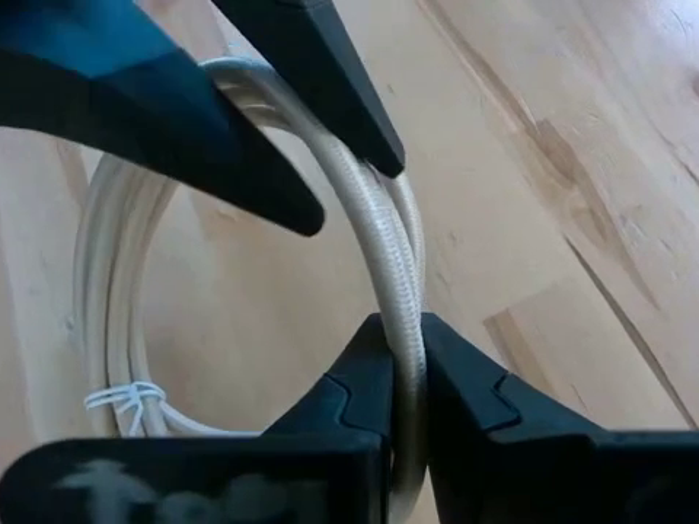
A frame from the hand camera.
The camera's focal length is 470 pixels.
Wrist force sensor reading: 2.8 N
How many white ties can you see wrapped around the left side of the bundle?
There is one white tie wrapped around it.
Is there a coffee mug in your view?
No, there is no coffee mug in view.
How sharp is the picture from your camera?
Slightly soft and blurry.
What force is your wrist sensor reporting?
My wrist sensor is reporting 2.8 N.
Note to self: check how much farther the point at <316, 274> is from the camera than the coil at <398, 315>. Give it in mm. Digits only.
104
